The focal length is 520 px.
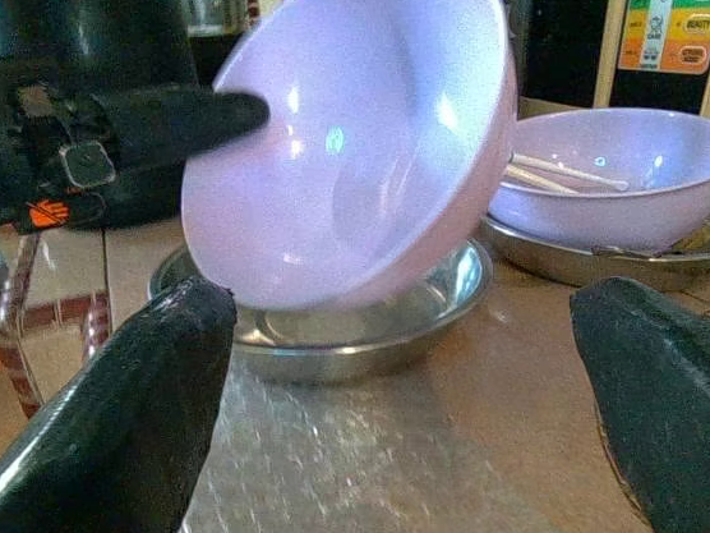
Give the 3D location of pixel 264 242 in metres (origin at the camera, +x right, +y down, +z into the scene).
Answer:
(-0.041, -0.011, 0.235)

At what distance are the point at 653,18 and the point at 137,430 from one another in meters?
0.43

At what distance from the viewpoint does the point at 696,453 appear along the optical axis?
0.212 feet

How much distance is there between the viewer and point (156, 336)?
7.1cm

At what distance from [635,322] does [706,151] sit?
10.54 inches

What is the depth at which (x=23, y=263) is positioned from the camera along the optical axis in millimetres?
359

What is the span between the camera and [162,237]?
15.46 inches

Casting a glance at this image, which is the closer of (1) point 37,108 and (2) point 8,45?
(1) point 37,108

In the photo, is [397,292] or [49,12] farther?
[49,12]

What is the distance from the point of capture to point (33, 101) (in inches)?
6.87

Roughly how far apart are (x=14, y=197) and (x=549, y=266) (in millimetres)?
249

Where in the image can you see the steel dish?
(359, 325)

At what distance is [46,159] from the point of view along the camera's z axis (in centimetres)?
17.6

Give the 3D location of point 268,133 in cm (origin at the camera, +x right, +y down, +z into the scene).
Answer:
(-4.1, -6.4, 24.7)

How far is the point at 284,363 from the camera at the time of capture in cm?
20.5

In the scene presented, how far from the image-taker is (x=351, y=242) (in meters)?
0.23

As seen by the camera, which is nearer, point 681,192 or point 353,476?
point 353,476

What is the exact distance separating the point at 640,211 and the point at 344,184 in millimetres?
145
